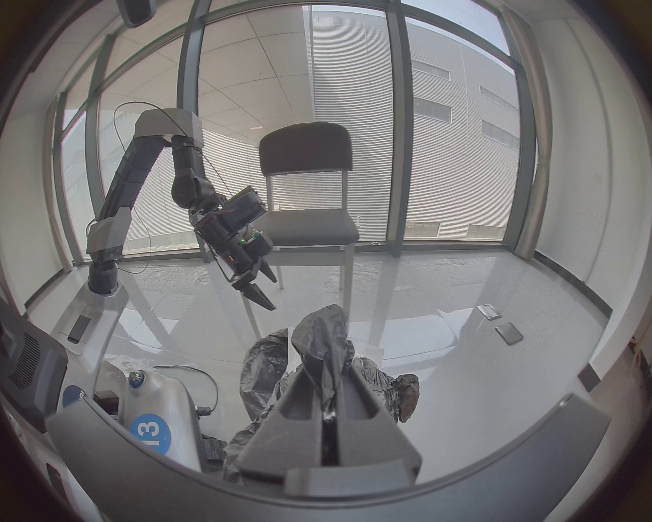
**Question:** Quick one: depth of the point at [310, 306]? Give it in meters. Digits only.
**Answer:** 0.70

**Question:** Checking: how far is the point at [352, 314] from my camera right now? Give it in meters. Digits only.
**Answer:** 0.69

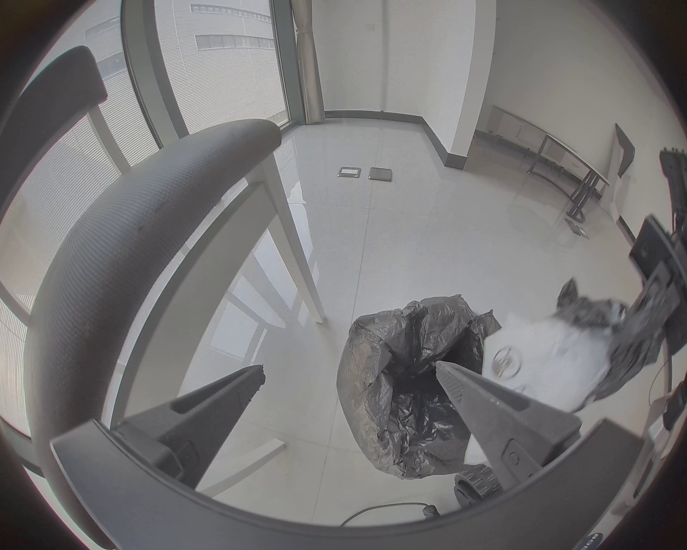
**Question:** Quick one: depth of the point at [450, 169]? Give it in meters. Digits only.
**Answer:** 0.97

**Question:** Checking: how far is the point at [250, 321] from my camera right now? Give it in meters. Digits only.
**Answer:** 0.50

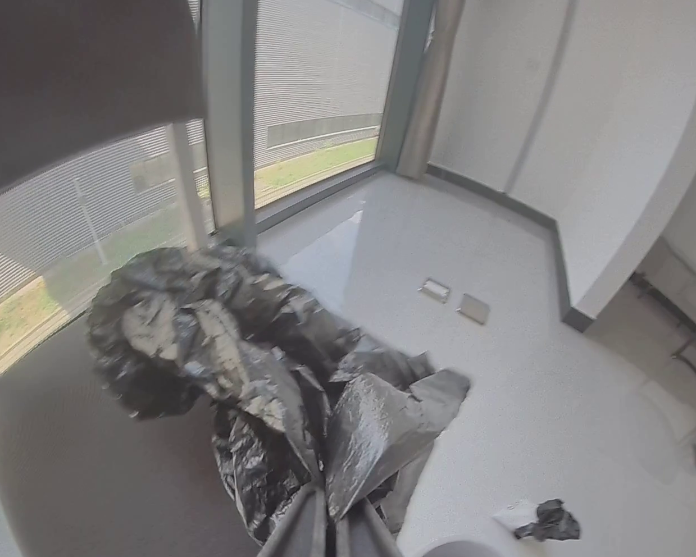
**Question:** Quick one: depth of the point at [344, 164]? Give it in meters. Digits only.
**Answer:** 1.82

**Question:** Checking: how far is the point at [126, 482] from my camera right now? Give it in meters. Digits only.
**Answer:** 0.17

